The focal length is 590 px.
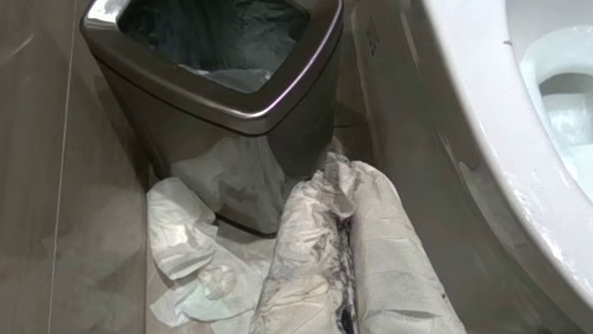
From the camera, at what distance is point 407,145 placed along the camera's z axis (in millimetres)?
740

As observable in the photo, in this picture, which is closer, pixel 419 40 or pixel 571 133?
pixel 419 40

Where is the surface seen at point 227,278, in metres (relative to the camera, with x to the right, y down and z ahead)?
(-0.088, 0.143, 0.728)

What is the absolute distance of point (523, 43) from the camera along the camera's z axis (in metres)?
0.537

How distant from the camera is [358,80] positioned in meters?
0.877

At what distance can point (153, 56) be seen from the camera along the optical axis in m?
0.546

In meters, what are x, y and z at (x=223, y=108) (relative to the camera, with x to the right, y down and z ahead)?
(-0.064, -0.049, 0.515)

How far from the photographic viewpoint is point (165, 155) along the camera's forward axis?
0.703 m

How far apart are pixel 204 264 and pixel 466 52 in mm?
451

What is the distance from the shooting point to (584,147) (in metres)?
0.560

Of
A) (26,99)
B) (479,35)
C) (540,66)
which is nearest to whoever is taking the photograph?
(479,35)

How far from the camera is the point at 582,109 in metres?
0.597

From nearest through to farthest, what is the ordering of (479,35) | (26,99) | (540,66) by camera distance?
(479,35), (26,99), (540,66)

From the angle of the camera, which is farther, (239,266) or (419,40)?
(239,266)

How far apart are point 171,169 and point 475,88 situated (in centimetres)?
44.7

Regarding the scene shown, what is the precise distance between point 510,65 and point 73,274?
1.297ft

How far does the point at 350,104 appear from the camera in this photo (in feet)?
2.812

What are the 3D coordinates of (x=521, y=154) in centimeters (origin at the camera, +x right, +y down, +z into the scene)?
(13.4, -0.6, 35.1)

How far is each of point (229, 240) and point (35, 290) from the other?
342 mm

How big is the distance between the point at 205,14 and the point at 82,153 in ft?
0.674

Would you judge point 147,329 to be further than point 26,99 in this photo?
Yes

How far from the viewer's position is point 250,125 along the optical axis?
0.519 metres

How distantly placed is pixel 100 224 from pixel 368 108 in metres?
0.421
